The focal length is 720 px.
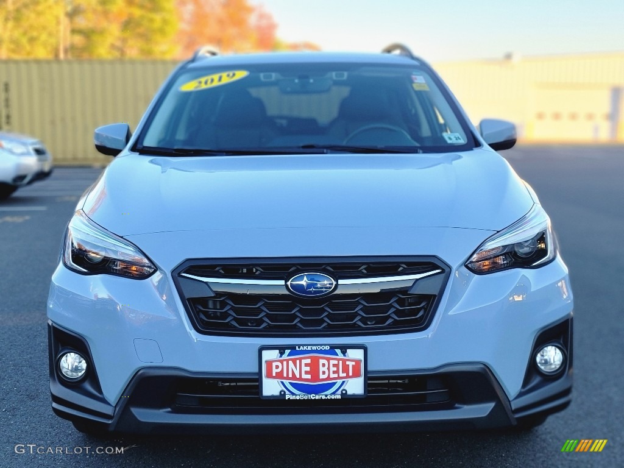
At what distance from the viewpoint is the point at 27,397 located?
9.82 ft

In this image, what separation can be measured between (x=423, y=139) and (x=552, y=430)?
1693 millimetres

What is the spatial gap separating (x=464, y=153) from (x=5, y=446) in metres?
2.20

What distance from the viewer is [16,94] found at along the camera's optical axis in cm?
2228

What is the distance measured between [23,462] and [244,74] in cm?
227

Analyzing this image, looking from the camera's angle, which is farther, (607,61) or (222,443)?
(607,61)

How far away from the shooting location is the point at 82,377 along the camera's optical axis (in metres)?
2.29

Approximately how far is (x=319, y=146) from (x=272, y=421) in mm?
1537

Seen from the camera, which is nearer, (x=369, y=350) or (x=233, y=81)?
(x=369, y=350)

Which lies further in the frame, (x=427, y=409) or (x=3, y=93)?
(x=3, y=93)

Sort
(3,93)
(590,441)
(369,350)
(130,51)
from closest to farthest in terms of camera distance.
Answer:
(369,350) < (590,441) < (3,93) < (130,51)

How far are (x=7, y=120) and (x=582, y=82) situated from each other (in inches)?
1778

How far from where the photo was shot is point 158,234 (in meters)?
2.31

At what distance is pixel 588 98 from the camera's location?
2157 inches

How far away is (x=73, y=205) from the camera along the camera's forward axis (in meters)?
8.20

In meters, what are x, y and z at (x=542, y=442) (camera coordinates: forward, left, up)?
(2.89, -0.93, -0.84)

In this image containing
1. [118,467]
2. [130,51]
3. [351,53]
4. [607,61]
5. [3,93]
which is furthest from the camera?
[607,61]

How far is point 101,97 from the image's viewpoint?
2259 cm

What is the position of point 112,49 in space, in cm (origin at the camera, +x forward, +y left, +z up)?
(4197, 1166, 1077)

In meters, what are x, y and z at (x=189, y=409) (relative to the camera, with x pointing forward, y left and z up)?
(2.18, 0.37, -0.53)

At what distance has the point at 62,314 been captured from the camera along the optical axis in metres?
2.31

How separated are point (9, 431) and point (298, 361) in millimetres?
1339

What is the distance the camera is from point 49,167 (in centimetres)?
991
